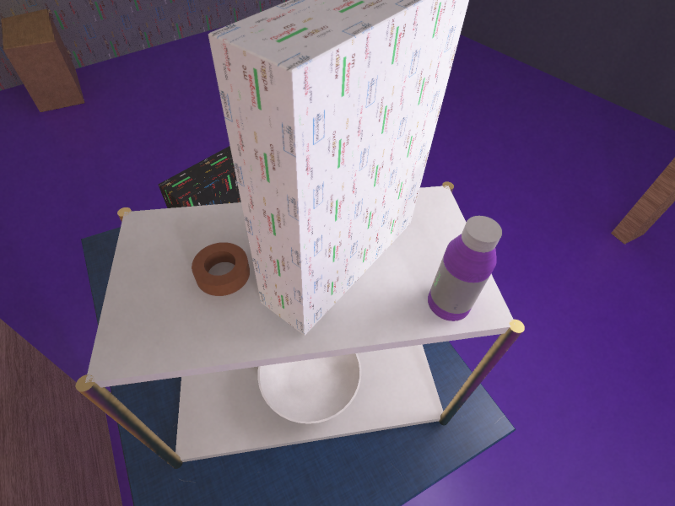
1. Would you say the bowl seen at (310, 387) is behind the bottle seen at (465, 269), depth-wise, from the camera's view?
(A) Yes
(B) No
(A) Yes
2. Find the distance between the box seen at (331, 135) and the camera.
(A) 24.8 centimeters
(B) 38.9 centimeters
(A) 24.8 centimeters
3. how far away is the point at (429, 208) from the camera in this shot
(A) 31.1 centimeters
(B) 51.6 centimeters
(B) 51.6 centimeters
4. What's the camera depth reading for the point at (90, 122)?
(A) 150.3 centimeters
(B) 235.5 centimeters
(B) 235.5 centimeters
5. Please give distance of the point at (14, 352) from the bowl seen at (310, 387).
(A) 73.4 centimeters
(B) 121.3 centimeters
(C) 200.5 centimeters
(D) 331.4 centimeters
(A) 73.4 centimeters
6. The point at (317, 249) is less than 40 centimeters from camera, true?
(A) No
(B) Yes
(B) Yes
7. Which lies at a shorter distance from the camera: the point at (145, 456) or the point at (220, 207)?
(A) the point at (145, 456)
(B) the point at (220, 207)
(B) the point at (220, 207)
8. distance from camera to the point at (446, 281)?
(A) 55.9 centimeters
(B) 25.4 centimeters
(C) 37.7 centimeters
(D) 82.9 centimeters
(C) 37.7 centimeters
